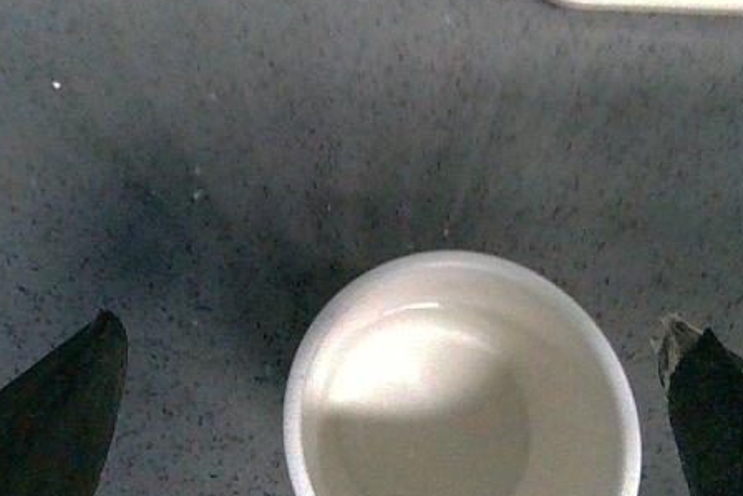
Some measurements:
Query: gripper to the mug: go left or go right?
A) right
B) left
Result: A
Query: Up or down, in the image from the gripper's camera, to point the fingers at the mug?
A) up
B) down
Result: B
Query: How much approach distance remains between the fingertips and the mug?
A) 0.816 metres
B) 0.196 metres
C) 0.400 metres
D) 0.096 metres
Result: D
